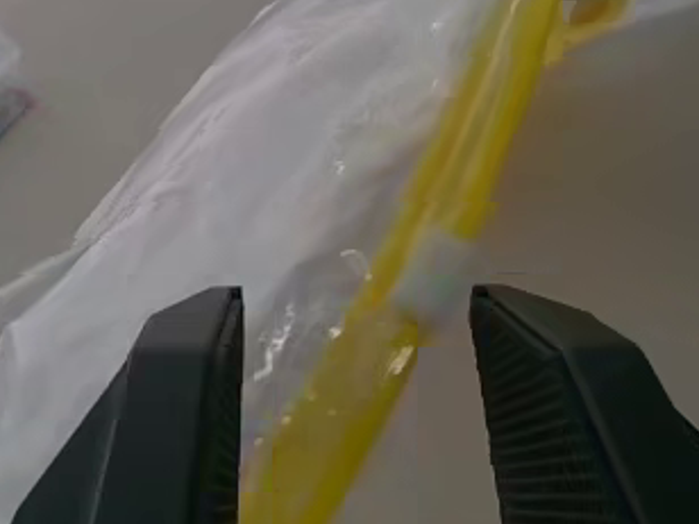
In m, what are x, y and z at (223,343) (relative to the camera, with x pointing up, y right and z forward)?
(-0.007, -0.012, 0.081)

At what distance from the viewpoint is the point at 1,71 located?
40.0 centimetres

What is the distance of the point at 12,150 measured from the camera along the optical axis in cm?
40.0

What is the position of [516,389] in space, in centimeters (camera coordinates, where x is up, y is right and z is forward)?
(-1.2, 1.6, 8.6)

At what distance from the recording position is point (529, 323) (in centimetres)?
8.6

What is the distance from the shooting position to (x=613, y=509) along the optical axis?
6.5 centimetres

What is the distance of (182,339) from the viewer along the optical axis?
0.264 feet

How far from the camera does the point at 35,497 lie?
0.066m

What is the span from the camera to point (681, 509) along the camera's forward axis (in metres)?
0.065

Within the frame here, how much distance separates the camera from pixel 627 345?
7.9 centimetres

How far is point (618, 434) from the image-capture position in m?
0.070
